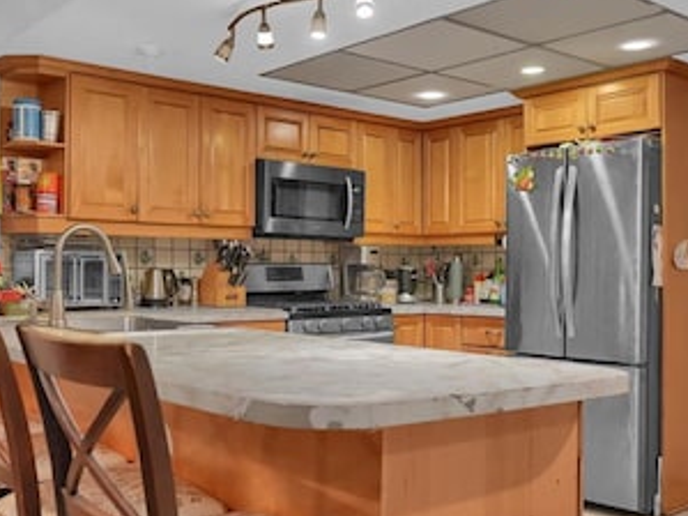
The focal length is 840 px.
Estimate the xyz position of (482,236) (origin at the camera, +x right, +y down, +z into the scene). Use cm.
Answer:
(92, -14, 562)

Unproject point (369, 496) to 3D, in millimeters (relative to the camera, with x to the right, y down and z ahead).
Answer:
(44, 410, 1429)

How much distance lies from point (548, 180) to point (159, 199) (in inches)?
79.5

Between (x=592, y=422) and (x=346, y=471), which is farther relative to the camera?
(x=592, y=422)

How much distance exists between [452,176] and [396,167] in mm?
383

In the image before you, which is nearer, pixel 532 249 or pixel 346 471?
pixel 346 471

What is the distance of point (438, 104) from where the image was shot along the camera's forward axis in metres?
5.27

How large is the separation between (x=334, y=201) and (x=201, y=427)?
11.4 ft

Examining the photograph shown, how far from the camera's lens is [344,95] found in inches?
197

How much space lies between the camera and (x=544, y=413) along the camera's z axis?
170cm

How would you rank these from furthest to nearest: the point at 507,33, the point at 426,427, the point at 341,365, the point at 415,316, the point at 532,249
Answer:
the point at 415,316, the point at 532,249, the point at 507,33, the point at 341,365, the point at 426,427

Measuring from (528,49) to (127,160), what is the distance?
2047 mm

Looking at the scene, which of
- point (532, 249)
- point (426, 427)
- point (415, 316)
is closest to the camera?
point (426, 427)

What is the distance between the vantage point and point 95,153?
4.19 metres

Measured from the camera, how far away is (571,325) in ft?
13.6

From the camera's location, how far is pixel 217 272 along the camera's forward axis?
4909 millimetres

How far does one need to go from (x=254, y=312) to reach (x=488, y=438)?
10.3 ft

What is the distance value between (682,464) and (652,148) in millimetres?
1518

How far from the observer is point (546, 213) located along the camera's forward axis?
428 cm

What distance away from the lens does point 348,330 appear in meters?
4.88

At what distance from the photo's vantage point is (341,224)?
17.3ft

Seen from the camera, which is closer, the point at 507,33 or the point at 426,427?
the point at 426,427

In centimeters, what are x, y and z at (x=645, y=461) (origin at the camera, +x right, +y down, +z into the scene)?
(140, 95, 389)
